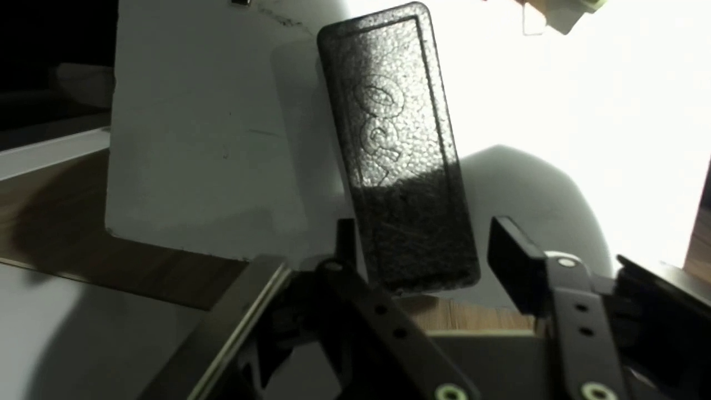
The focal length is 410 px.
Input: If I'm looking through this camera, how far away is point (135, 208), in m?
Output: ~0.231 metres
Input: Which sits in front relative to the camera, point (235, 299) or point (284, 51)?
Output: point (235, 299)
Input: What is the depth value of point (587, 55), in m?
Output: ~0.191 metres
